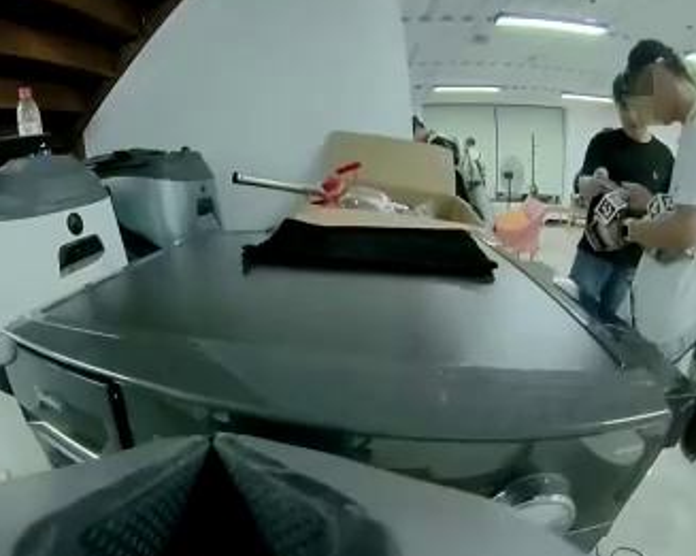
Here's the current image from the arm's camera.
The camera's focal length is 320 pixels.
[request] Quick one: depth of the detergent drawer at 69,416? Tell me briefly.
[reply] That's 0.204 metres.
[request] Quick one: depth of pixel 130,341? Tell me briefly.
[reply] That's 0.226 metres.
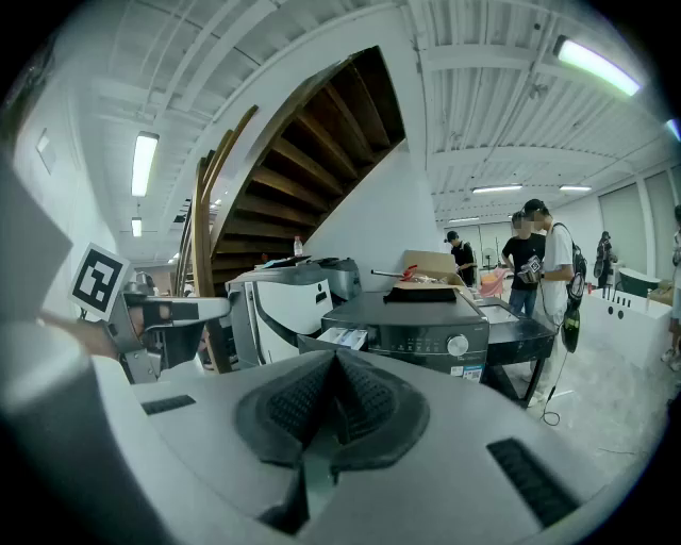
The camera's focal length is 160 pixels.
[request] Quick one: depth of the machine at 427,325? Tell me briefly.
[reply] That's 0.436 metres.
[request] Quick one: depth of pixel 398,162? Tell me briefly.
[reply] That's 1.705 metres.
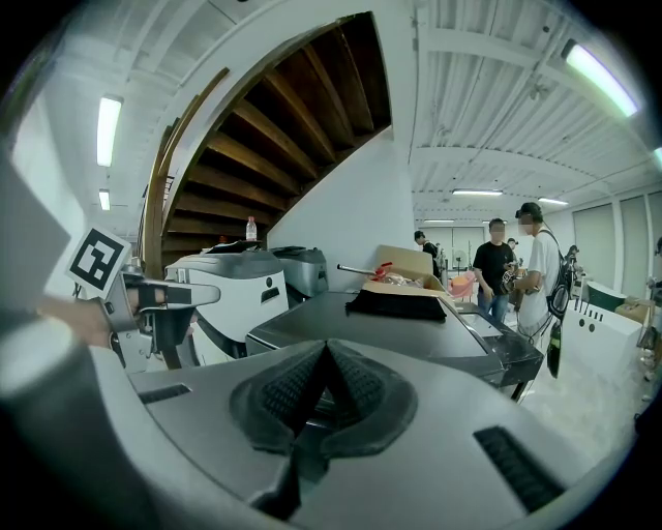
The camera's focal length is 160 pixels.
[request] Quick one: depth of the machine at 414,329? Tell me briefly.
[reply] That's 0.376 metres.
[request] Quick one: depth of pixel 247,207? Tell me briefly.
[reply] That's 1.575 metres.
